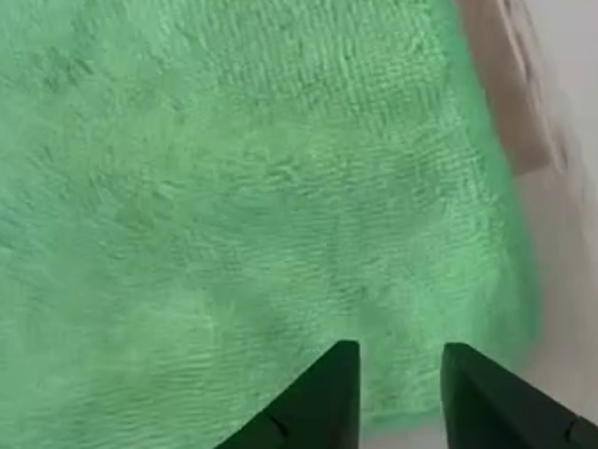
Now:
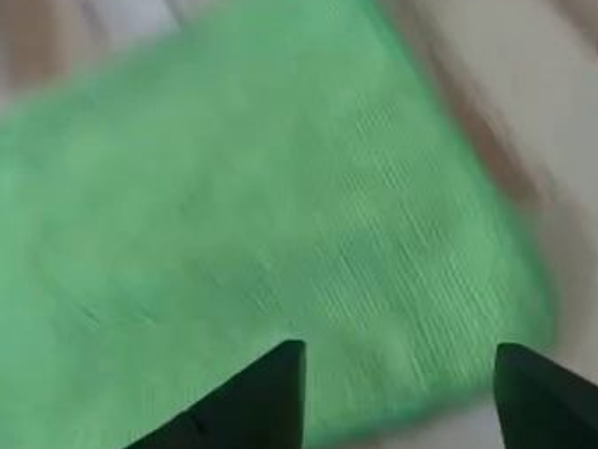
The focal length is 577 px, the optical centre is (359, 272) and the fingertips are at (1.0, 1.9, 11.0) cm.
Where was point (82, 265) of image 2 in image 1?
out of view
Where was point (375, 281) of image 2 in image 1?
[319, 248]
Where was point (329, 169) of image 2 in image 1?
[271, 56]
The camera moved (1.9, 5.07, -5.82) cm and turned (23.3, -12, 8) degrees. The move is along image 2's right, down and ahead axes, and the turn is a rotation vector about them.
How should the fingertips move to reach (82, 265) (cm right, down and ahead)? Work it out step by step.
In image 1: out of view, so can't triangulate
Depth ≈ 23.6 cm
Right of the camera = (x - centre x) × depth / focal length = (82 - 359) × 23.6 / 577 = -11.3 cm
Down from the camera = (y - centre y) × depth / focal length = (265 - 272) × 23.6 / 577 = -0.3 cm
Offset = (right, down, depth) - fingertips = (-11.3, -0.3, 23.6) - (1.0, 1.9, 11.0) = (-12.3, -2.2, 12.6) cm
If I closed now, would that point be between the fingertips? no
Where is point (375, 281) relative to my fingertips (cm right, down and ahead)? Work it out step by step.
In image 1: (319, 248)
Lens distortion: small
With the camera's turn undone = (319, 248) rotated by (-23.3, 12, -8) degrees = (458, 491)
Parallax in y = 491 - 281 = 210 px
Pixels from centre = 491 - 272 = 219 px
Depth = (focal length × move down - pixels from centre × move ahead) / parallax = (577 × 5.07 - 219 × (-5.82)) / 210 = (2925.39 - (-1274.58)) / 210 = 4199.97 / 210 = 20.0 cm
Right of the camera = (x - centre x) × depth / focal length = (375 - 359) × 20.0 / 577 = 0.6 cm
Down from the camera = (y - centre y) × depth / focal length = (281 - 272) × 20.0 / 577 = 0.3 cm
Offset = (right, down, depth) - fingertips = (0.6, 0.3, 20.0) - (1.0, 1.9, 11.0) = (-0.4, -1.6, 9.0) cm
If I closed now, would that point be between the fingertips? no
